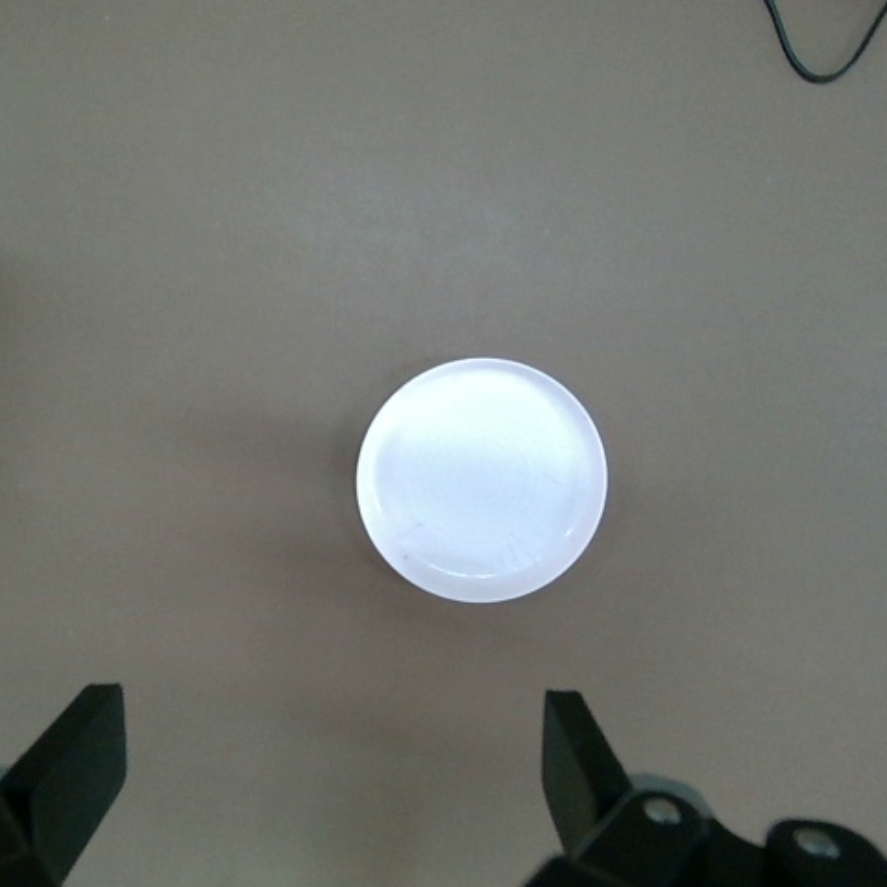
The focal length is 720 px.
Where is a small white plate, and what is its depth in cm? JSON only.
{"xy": [483, 472], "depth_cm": 54.6}
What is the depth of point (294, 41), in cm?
50.5
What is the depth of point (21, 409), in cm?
55.6
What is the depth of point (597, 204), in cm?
51.4
